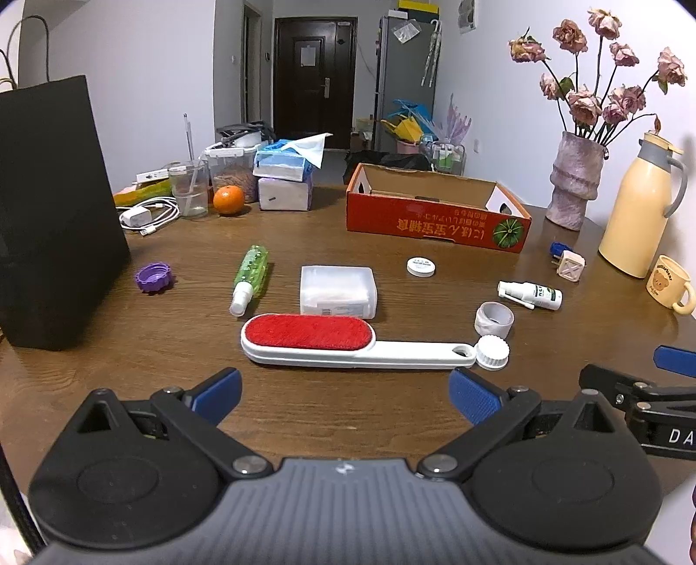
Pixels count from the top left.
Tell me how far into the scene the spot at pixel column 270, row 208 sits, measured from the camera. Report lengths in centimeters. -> 61
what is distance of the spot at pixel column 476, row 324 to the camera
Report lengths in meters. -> 0.35
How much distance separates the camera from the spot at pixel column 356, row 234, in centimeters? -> 54
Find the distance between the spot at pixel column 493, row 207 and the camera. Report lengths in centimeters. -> 66
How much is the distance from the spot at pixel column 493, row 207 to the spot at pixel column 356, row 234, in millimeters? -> 345
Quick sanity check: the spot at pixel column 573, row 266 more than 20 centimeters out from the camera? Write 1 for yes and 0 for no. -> 1
